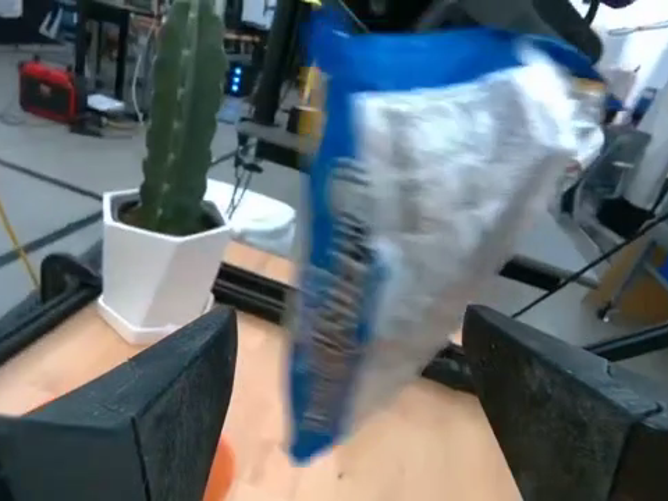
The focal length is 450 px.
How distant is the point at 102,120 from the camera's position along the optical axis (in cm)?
398.0

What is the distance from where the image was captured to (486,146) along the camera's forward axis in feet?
0.377

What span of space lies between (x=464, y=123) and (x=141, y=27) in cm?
502.7

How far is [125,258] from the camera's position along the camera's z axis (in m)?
0.445

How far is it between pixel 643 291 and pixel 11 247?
3661 millimetres

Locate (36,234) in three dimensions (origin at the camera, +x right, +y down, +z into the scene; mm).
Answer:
(-1485, -80, 2173)

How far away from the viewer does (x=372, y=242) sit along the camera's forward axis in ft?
0.351

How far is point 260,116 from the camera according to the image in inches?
39.06

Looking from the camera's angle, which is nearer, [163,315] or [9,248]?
[163,315]

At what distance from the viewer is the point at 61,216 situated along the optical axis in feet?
7.856

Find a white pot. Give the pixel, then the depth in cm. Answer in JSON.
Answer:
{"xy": [160, 270], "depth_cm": 44.6}

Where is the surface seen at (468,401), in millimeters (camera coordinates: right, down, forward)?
(167, 188, 566)

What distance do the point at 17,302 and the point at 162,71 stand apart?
67.12 inches

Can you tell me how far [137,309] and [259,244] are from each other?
91.8cm

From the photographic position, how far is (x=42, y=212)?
237.7cm

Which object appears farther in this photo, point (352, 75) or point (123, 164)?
point (123, 164)

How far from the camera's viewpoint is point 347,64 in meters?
0.106

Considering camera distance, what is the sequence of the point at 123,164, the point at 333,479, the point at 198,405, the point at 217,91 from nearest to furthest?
the point at 198,405 < the point at 333,479 < the point at 217,91 < the point at 123,164
